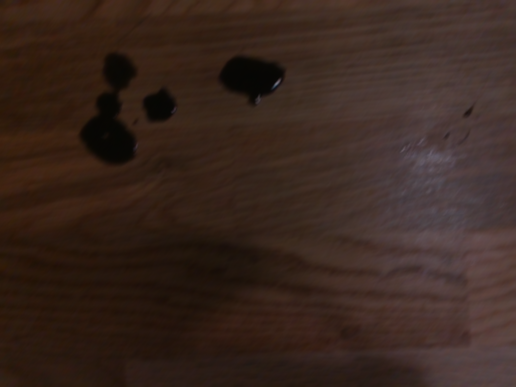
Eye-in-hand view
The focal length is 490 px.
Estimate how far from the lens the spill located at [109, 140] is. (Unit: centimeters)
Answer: Approximately 20.5 cm
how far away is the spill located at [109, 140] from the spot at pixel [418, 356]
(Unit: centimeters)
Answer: Approximately 15.6 cm
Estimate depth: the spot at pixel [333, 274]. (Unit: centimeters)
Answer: Approximately 20.4 cm
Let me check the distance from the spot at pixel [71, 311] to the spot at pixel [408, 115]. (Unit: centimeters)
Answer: Approximately 16.2 cm
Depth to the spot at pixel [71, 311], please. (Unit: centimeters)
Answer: Approximately 20.3 cm
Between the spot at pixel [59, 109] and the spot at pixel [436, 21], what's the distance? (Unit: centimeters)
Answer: Approximately 16.2 cm
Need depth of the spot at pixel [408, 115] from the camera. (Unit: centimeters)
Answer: Approximately 20.6 cm
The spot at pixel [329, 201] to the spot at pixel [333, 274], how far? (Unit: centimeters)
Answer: Approximately 3.1 cm
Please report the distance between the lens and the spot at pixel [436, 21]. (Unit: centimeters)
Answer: Approximately 20.7 cm
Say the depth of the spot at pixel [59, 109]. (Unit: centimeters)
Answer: Approximately 20.5 cm
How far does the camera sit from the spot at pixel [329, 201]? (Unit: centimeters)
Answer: Approximately 20.5 cm
